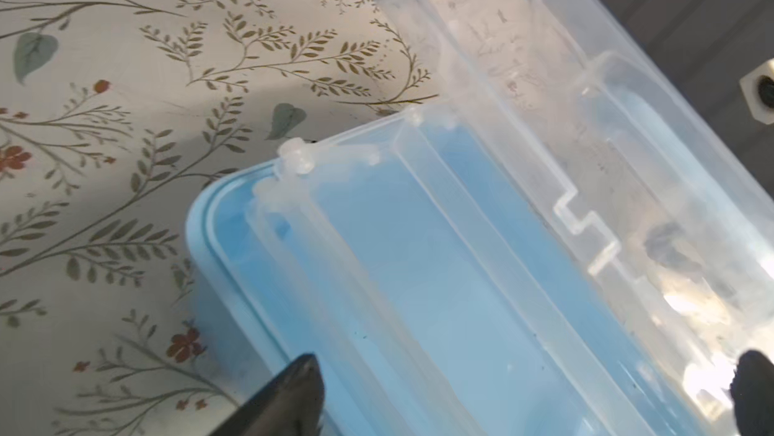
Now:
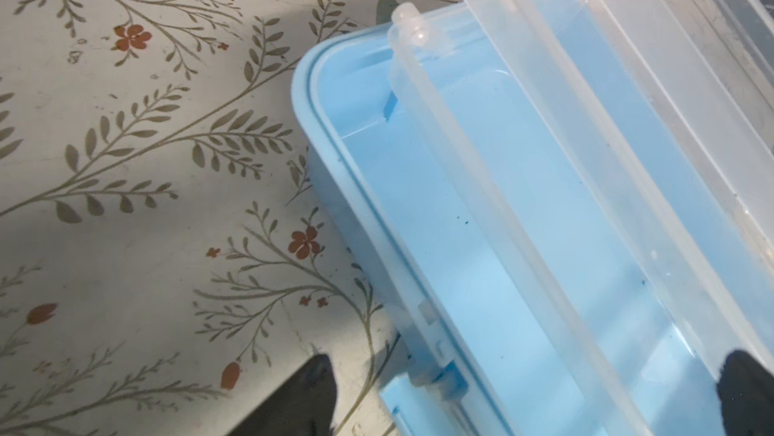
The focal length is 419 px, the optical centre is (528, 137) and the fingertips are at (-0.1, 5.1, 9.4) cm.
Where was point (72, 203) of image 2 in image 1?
out of view
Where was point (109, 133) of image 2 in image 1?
out of view
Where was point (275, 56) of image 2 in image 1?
[165, 165]
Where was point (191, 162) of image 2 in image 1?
[65, 276]
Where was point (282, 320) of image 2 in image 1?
[154, 428]
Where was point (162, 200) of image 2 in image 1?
[27, 318]
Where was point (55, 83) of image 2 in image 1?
out of view
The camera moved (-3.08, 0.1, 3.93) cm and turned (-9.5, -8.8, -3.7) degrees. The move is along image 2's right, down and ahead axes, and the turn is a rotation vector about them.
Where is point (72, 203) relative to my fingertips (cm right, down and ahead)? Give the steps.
Match in image 1: out of view, so can't triangulate
Depth ≈ 15.6 cm
Right of the camera ≈ -17.0 cm
Down from the camera ≈ 2.3 cm
Offset = (right, down, depth) - fingertips = (-17.0, 2.3, 15.6) - (-0.1, 5.1, 9.4) = (-16.9, -2.8, 6.2) cm
Would closing now pinch that exact spot? no
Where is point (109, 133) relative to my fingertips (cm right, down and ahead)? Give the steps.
Match in image 1: out of view, so can't triangulate
Depth ≈ 16.9 cm
Right of the camera = (x - centre x) · depth / focal length = (109 - 528) · 16.9 / 419 = -16.9 cm
Down from the camera = (y - centre y) · depth / focal length = (133 - 137) · 16.9 / 419 = -0.2 cm
Offset = (right, down, depth) - fingertips = (-16.9, -0.2, 16.9) - (-0.1, 5.1, 9.4) = (-16.8, -5.3, 7.5) cm
Would closing now pinch that exact spot? no
